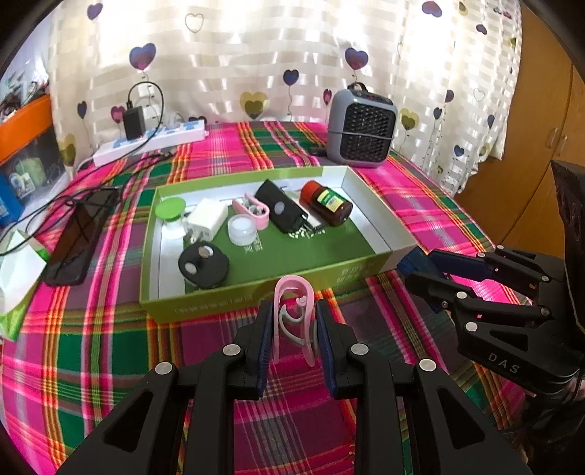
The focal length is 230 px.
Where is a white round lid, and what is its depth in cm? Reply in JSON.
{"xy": [242, 231], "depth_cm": 20.1}
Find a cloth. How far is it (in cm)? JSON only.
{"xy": [305, 424], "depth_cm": 11.5}
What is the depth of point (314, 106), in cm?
49.5
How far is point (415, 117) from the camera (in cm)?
55.6
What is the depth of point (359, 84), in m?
0.31
